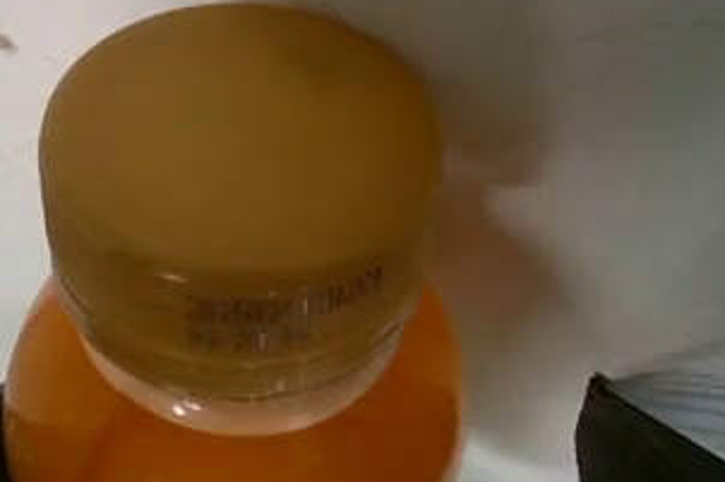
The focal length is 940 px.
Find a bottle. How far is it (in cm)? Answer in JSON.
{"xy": [236, 377], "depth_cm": 8.5}
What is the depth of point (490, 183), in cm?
11.3
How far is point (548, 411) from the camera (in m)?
0.16
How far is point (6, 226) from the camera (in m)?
0.24
